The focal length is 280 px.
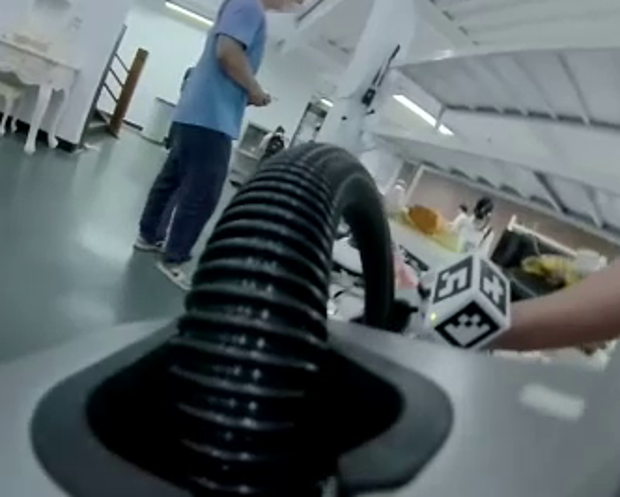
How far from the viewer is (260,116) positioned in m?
4.83

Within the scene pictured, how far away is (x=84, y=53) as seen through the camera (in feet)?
4.85

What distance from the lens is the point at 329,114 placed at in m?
1.74

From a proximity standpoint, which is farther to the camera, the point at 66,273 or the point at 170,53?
the point at 170,53

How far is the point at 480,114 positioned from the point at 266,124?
4.17m

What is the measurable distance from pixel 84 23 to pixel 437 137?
276.7 centimetres

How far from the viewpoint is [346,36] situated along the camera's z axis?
298.6cm

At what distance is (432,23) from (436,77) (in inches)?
49.52

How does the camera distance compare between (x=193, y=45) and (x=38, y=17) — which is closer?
(x=38, y=17)

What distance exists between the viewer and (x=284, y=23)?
3.35 metres

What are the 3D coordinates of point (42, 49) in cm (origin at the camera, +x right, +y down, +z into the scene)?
(-211.4, -152.5, 121.0)

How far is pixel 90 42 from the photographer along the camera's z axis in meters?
1.46

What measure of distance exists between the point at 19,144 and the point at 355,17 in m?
3.52

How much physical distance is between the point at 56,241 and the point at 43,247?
85 mm

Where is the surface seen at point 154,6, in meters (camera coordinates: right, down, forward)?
(-2.407, -3.940, 3.012)

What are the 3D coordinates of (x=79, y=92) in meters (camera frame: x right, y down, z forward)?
(-1.939, -1.269, 1.612)

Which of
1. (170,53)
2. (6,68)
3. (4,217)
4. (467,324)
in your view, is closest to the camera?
(467,324)

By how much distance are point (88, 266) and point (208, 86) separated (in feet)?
3.19

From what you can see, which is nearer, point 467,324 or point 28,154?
point 467,324

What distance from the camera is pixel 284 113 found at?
5.03 metres

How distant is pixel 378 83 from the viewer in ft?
5.07

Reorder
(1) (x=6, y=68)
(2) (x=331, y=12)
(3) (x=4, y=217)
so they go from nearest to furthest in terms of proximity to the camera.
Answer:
(3) (x=4, y=217)
(1) (x=6, y=68)
(2) (x=331, y=12)

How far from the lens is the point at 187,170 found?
112.0cm
